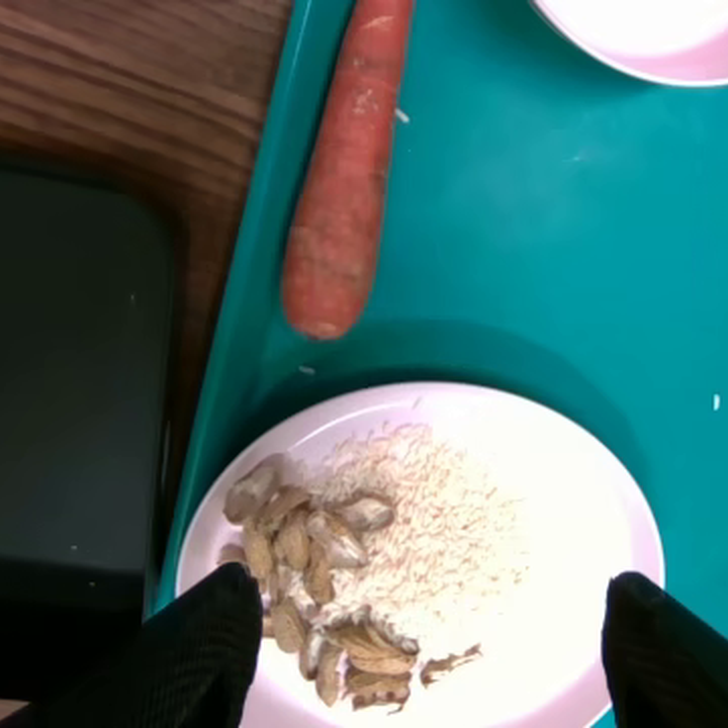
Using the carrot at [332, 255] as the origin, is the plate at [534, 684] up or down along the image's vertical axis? down
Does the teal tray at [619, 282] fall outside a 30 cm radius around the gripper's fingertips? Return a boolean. false
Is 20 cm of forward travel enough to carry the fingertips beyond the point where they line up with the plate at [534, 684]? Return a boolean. true
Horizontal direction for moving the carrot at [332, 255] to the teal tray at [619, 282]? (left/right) right
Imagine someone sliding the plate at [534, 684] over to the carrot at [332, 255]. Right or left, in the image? left
